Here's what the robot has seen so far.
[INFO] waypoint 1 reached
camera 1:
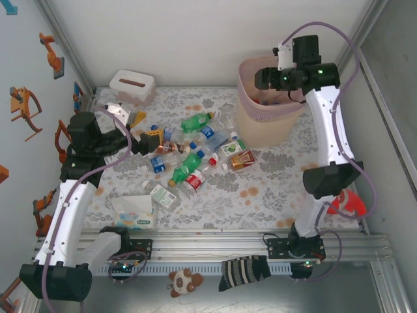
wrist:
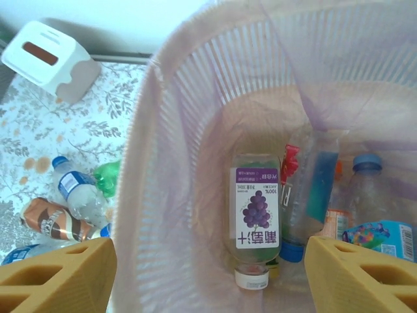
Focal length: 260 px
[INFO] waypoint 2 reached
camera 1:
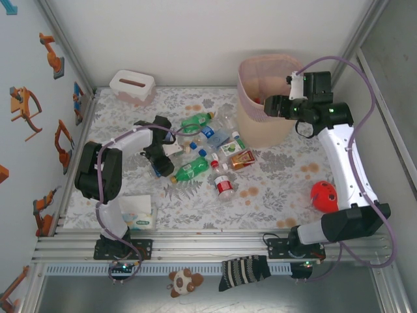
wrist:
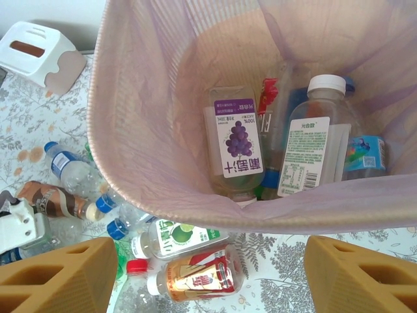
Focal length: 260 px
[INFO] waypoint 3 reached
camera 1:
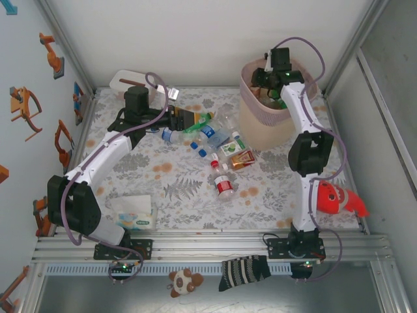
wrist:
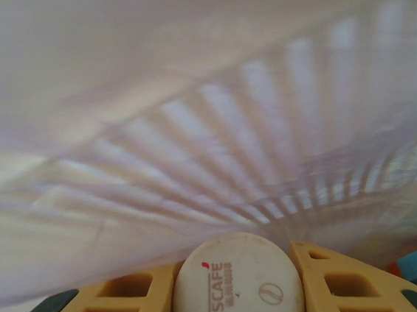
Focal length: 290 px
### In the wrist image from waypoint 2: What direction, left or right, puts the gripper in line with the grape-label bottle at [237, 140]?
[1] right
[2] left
[1]

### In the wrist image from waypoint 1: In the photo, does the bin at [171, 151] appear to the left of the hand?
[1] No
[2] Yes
[2]

